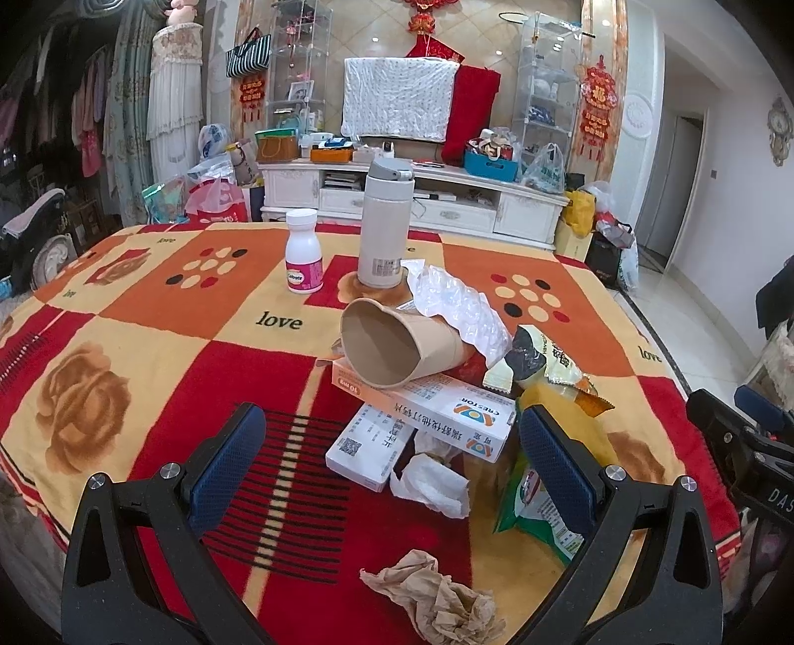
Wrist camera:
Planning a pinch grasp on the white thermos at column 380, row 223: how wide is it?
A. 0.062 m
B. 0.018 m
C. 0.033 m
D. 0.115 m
A
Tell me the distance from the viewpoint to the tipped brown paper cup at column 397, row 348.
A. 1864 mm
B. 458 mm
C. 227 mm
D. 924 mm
C
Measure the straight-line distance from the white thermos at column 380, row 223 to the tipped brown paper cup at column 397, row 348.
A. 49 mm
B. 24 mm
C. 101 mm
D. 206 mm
D
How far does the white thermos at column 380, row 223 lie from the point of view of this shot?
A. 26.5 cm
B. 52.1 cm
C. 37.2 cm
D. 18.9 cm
C
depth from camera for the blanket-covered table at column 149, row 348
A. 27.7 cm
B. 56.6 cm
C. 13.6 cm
A
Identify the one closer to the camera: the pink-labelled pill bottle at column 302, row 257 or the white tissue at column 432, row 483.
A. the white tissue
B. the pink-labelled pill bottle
A
